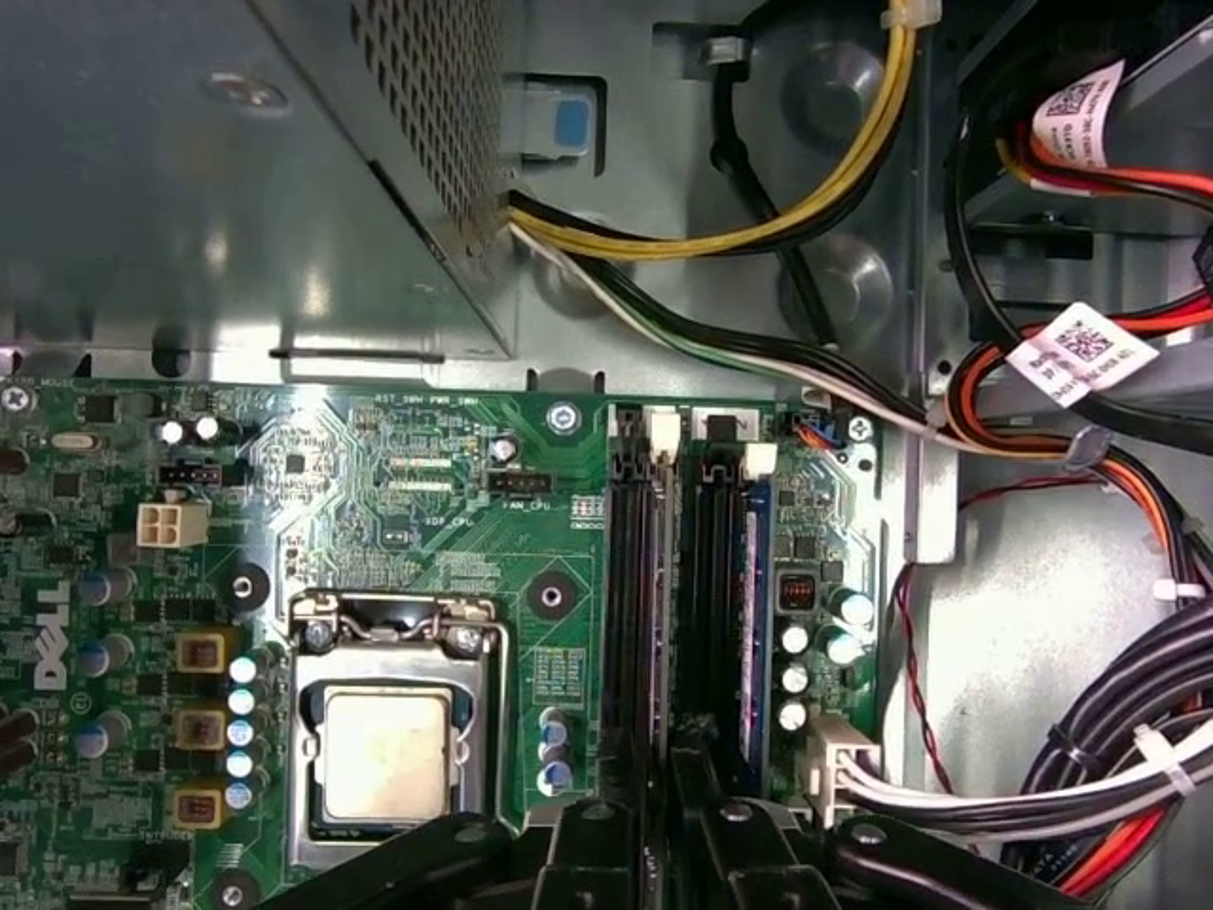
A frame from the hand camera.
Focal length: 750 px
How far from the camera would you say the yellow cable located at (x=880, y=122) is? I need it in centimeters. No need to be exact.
13
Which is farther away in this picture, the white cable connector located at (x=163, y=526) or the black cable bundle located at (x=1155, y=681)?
white cable connector
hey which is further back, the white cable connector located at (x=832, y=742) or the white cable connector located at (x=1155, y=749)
white cable connector located at (x=832, y=742)
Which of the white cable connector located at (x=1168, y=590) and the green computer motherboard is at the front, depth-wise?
white cable connector
